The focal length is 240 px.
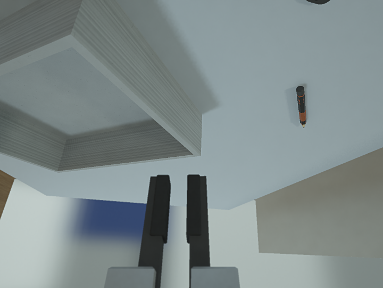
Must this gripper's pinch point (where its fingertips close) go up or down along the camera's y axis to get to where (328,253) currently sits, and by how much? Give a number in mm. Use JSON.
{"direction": "down", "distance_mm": 275}

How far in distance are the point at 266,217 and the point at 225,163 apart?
24.25 inches

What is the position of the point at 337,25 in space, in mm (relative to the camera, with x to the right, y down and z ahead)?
(117, -95, 189)

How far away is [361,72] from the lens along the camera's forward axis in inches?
9.28

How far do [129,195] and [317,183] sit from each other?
2.039 ft

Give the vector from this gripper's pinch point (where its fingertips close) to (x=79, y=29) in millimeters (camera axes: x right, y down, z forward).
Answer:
(-59, -89, 2)

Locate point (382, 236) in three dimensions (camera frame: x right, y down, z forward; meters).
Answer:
(0.411, 0.200, 0.510)

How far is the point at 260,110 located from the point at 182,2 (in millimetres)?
173

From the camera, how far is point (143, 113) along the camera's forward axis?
1.055 ft

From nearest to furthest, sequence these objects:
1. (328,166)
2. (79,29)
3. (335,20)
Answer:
(79,29) < (335,20) < (328,166)

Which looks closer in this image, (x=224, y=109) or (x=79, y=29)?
(x=79, y=29)

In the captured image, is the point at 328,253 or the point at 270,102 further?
the point at 328,253

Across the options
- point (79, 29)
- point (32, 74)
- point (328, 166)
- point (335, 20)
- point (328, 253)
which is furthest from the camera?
point (328, 253)

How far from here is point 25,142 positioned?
13.71 inches

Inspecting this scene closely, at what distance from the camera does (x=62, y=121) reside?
0.351 meters

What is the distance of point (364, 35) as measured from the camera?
19.7 centimetres

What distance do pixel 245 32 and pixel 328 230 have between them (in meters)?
0.658

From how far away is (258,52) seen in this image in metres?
0.218

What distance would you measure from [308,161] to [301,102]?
0.753 ft

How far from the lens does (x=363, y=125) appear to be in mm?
332

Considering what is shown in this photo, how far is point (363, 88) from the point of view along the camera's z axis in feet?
0.849

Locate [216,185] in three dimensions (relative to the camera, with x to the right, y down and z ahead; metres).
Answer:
(0.070, 0.116, 0.666)

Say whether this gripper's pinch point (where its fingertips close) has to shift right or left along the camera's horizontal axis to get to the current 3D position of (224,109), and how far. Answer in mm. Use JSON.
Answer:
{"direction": "right", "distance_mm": 51}

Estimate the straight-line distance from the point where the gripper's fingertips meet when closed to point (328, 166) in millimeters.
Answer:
454

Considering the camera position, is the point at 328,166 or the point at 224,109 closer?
the point at 224,109

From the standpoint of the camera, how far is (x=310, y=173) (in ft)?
1.753
